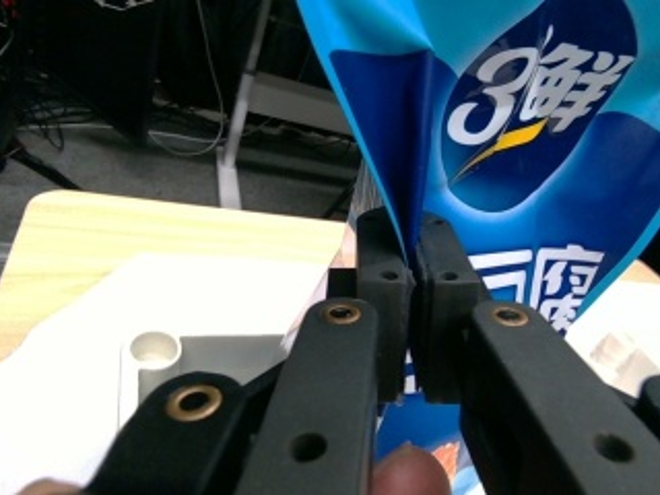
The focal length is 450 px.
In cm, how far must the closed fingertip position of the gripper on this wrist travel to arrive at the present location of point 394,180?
2.4

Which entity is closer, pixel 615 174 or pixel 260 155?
pixel 615 174

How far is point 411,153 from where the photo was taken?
9.2 cm

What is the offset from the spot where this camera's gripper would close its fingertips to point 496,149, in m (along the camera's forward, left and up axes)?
(0.002, -0.023, 0.027)

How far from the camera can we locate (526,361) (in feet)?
0.20

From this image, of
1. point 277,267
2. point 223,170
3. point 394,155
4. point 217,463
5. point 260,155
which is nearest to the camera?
point 217,463

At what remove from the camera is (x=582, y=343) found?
0.40m

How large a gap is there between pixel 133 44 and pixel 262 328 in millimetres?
1308

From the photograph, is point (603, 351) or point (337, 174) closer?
point (603, 351)

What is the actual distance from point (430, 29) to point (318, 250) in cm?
32.8

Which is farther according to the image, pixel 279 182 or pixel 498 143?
pixel 279 182

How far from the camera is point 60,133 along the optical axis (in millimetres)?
1575

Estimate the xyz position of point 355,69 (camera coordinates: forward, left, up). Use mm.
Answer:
(85, -5, 34)

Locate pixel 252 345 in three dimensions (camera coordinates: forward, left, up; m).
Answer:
(0.297, 0.050, -0.064)

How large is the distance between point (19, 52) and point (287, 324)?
65.85 inches

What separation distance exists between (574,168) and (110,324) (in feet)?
0.85

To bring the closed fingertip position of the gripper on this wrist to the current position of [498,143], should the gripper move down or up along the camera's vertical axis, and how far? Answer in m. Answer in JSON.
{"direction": "up", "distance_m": 0.029}

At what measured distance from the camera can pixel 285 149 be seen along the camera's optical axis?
2059 millimetres

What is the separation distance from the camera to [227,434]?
0.06 metres

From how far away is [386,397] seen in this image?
8.6cm

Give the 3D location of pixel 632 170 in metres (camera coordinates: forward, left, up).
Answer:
(0.132, -0.094, 0.024)

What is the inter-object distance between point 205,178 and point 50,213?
135.1cm

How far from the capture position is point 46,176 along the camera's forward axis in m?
1.37

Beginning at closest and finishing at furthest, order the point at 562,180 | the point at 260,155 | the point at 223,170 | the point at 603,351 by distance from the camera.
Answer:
the point at 562,180
the point at 603,351
the point at 223,170
the point at 260,155

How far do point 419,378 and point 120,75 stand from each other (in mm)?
1576

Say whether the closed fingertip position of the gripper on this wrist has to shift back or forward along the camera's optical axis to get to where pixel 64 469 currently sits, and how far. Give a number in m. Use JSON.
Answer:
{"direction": "forward", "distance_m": 0.094}

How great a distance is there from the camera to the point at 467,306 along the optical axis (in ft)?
0.26
